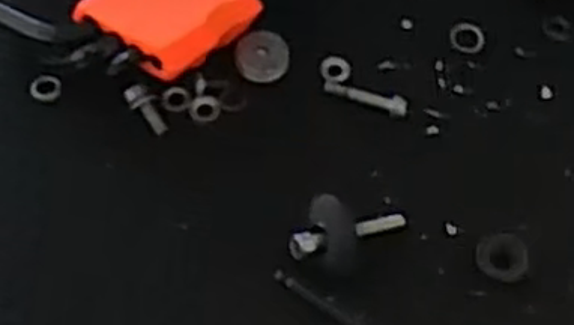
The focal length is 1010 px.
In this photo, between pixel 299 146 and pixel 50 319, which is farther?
pixel 299 146

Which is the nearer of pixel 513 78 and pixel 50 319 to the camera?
pixel 50 319

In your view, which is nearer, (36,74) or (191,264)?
(191,264)

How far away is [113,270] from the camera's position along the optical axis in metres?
0.361

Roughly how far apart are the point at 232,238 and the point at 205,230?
0.011 m

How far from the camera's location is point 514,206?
379 millimetres

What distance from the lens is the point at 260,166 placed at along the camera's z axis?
0.384m

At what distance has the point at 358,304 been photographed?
0.356 metres

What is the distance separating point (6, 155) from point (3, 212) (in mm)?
23

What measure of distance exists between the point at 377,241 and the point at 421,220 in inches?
0.74

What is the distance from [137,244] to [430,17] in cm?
15.5

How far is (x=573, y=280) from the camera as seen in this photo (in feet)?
1.196

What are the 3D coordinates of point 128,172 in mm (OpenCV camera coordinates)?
(-58, 3, 382)

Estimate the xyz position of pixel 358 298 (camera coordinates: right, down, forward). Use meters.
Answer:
(0.025, 0.048, 0.358)

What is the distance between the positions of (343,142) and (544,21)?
0.105 metres

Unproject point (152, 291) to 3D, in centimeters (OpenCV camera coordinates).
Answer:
(-4.6, 4.4, 35.6)

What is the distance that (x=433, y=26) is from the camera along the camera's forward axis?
16.59 inches

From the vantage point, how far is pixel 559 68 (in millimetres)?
410

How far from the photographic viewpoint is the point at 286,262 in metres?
0.363

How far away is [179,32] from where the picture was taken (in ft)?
1.233

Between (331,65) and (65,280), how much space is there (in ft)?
0.435
